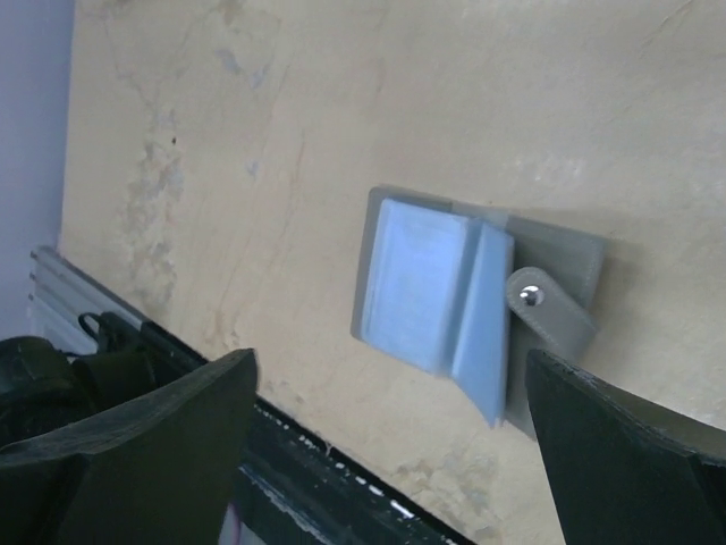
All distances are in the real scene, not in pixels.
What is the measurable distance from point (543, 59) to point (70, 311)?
0.598 metres

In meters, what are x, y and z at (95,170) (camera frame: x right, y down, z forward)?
(-0.297, -0.113, 0.567)

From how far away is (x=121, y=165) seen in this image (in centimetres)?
53.0

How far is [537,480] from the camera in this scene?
0.894ft

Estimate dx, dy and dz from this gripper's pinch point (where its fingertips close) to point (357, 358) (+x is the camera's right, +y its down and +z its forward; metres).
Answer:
(-0.011, 0.032, 0.201)

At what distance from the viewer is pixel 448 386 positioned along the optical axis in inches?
11.98

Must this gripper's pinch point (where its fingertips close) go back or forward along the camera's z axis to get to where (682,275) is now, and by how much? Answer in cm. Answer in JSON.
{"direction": "forward", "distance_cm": 7.3}

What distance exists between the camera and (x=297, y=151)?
37.0 centimetres

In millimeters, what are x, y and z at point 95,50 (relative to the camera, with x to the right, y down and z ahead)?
(-285, -238, 546)

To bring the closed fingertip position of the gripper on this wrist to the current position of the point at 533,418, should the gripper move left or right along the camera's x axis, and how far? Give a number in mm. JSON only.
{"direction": "right", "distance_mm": 41}

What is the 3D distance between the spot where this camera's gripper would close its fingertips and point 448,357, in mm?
146

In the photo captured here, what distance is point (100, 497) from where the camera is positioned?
0.072 meters

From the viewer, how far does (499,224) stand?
0.885ft

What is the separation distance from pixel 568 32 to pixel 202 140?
0.313 m

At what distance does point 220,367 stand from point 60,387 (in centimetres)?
35.4

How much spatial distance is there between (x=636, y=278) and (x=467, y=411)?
0.126 meters

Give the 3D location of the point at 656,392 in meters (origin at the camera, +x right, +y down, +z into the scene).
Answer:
(0.144, 0.059, 0.230)

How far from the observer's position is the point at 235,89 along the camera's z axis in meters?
0.409

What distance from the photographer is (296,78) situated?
0.366 meters

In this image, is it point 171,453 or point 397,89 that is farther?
point 397,89

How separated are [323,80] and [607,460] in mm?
320

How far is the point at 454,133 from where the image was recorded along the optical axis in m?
0.290

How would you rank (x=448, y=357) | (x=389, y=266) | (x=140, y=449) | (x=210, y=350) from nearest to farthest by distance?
(x=140, y=449) → (x=448, y=357) → (x=389, y=266) → (x=210, y=350)

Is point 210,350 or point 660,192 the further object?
point 210,350

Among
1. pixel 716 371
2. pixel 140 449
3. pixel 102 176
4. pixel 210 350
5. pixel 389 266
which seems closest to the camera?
pixel 140 449

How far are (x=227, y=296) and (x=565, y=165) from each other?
0.300m
